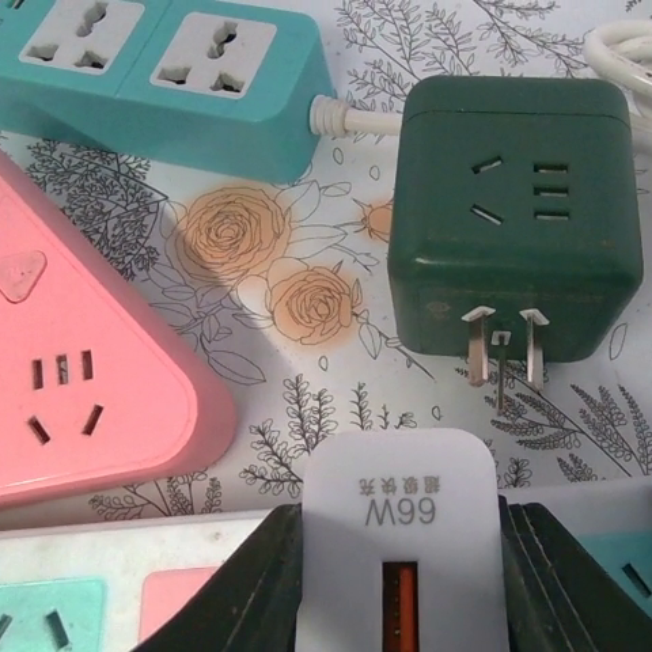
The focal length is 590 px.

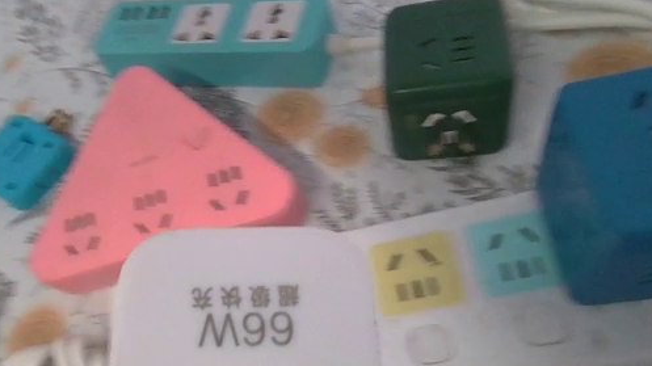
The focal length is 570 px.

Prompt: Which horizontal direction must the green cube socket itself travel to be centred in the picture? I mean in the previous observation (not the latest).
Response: left

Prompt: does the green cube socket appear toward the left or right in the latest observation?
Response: right

